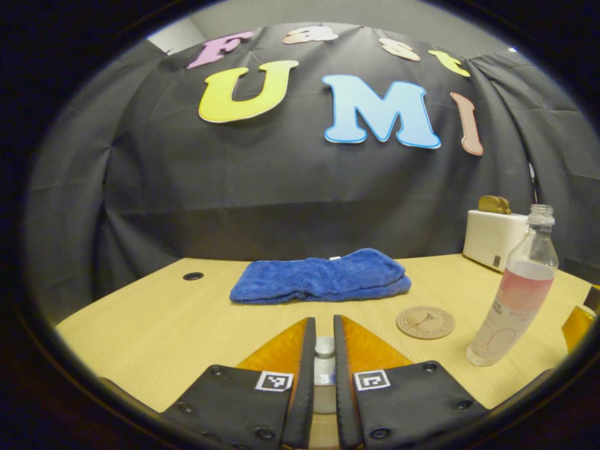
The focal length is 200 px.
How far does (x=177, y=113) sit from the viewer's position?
1.660 ft

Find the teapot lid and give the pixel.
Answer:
(324, 345)

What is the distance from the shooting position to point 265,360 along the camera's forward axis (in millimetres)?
78

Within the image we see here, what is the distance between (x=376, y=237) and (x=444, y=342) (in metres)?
0.420

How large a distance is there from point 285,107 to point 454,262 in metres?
0.748

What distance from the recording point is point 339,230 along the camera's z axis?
56.6 centimetres

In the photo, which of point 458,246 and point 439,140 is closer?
point 439,140

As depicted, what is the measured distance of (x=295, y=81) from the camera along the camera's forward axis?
0.500 m

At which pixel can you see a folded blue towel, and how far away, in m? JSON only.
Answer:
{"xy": [319, 275], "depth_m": 0.387}

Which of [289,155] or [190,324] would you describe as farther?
[289,155]

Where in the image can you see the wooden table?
[160,325]

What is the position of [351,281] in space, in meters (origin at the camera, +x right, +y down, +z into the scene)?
(0.098, 0.124, 0.362)

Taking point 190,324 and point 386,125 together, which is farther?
point 386,125

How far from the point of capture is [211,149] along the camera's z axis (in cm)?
53.8

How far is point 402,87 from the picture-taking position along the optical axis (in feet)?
1.529

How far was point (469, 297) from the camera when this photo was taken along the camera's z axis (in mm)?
258

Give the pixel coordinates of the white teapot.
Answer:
(324, 391)

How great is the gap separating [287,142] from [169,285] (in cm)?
54.4

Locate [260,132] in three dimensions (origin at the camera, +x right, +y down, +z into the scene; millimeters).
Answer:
(-126, -314, 533)

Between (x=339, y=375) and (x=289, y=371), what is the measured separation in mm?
23

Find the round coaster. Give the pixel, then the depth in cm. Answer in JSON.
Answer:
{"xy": [425, 322], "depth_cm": 22.1}

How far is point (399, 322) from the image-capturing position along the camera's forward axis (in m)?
0.240

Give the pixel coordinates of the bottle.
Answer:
(513,300)
